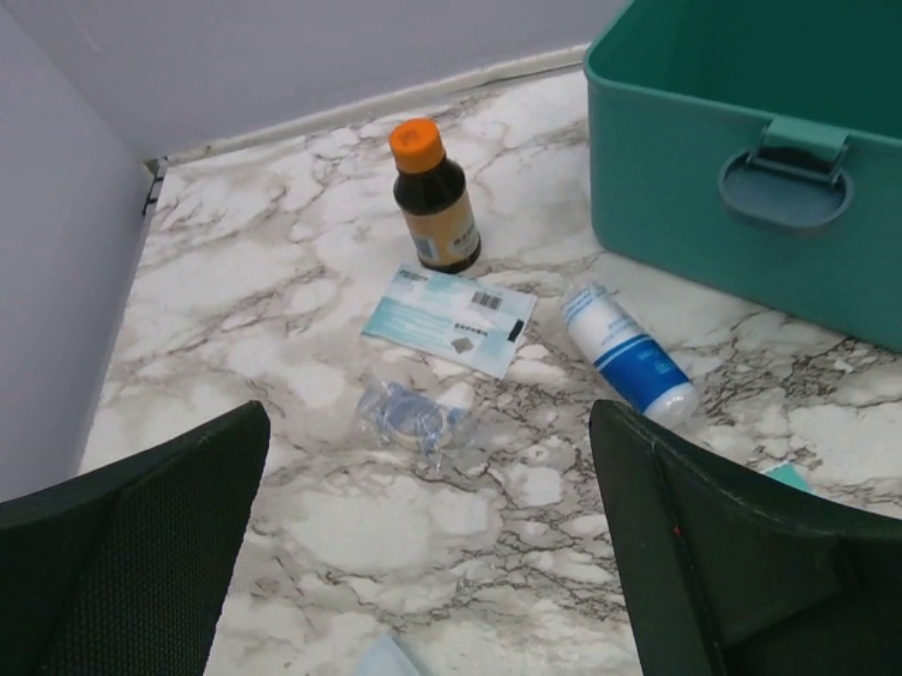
(1) The white plastic bottle seen at 627,358 less wide than 19 mm? Answer in JSON.
Solution: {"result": false}
(2) Please estimate how far the orange label seen at 446,235 lies from the orange-capped bottle seen at 430,186. Answer in millimeters. Answer in JSON.
Solution: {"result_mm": 37}
(3) Determine the physical width of the orange-capped bottle seen at 430,186. Answer in millimeters. Answer in JSON.
Solution: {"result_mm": 40}
(4) How much distance separates the camera from the orange label? Answer in millimeters. Answer in JSON.
Solution: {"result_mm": 345}
(5) Before I go further, how long is the white plastic bottle seen at 627,358? Answer in millimeters. Answer in JSON.
Solution: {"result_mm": 91}
(6) What is the maximum extent of the orange-capped bottle seen at 430,186? Answer in millimeters. Answer in JSON.
Solution: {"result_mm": 100}
